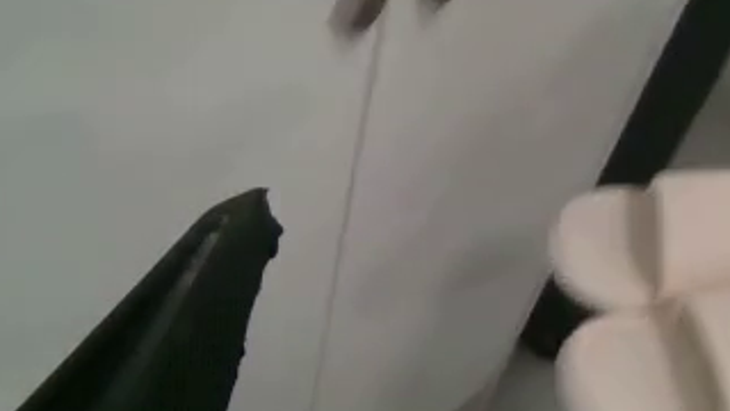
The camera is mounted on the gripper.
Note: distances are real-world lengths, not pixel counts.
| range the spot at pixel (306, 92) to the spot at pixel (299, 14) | 2.8 cm |
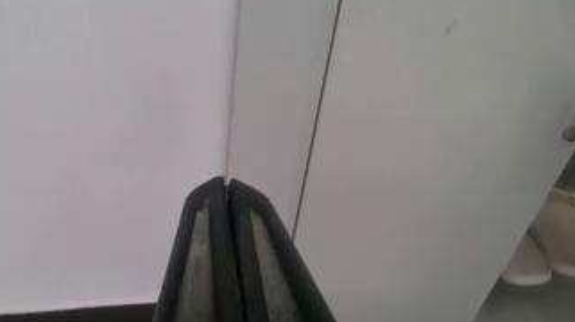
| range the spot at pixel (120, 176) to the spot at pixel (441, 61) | 45.4 cm |
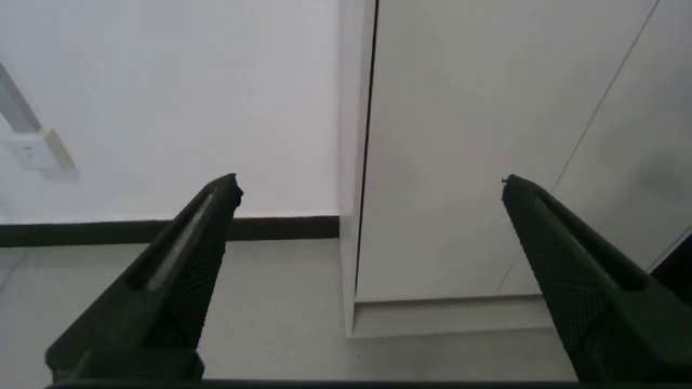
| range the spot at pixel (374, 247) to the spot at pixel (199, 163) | 38.4 cm |
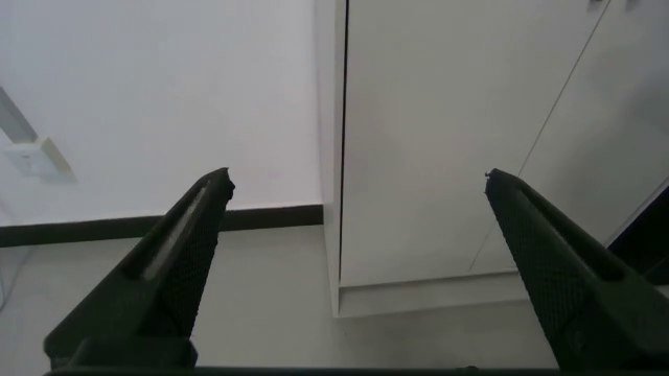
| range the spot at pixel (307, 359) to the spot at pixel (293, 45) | 54.6 cm |
